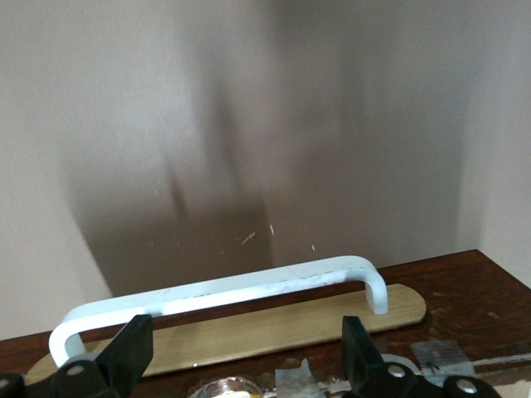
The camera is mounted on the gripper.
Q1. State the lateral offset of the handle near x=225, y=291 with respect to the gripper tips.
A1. 12 mm to the left

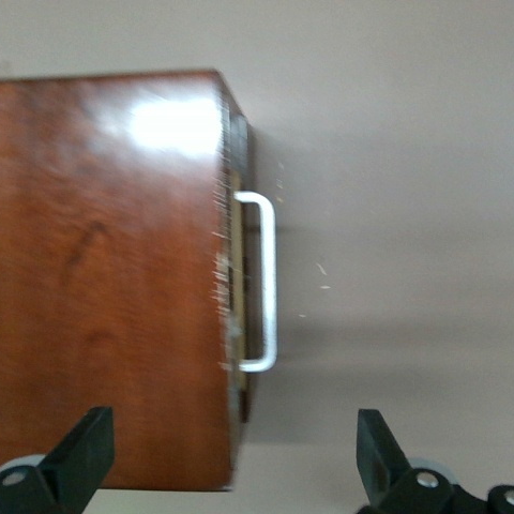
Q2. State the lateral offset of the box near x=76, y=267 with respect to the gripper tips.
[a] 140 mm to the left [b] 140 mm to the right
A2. [a]

